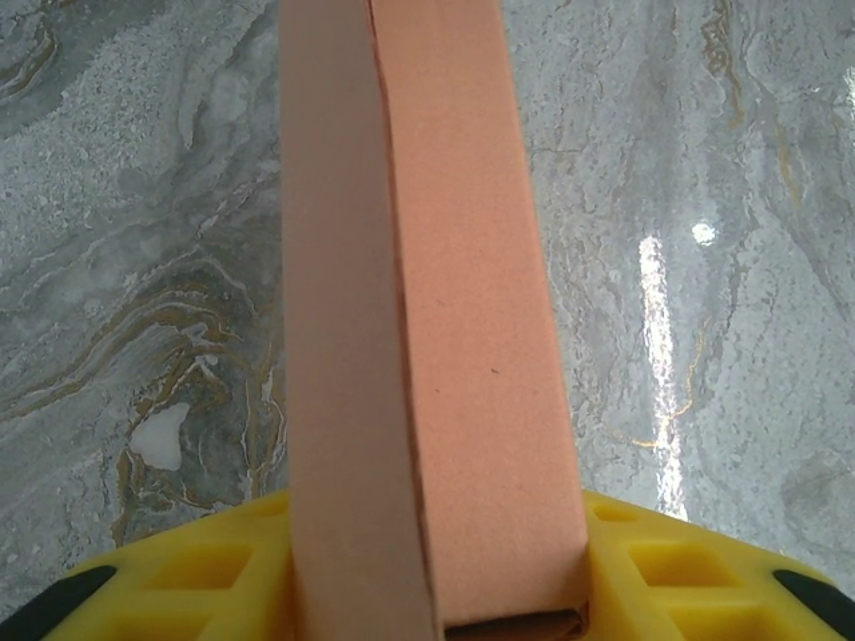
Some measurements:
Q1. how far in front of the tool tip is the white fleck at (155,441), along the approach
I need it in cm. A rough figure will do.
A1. roughly 7 cm

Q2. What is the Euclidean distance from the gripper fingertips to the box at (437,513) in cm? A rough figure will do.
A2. roughly 3 cm

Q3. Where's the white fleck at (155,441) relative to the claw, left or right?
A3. left

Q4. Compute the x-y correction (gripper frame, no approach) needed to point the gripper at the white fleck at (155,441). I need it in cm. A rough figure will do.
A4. left by 9 cm / down by 4 cm

